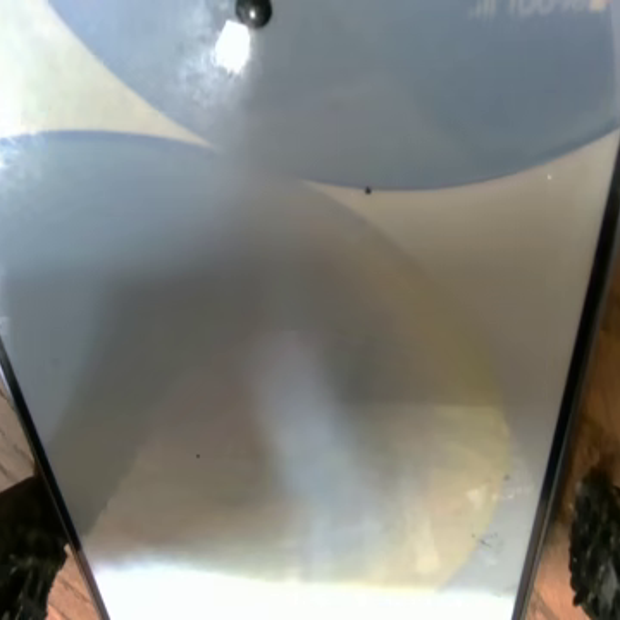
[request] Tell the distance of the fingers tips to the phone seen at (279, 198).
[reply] around 5.7 cm
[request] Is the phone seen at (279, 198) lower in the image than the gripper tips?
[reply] no
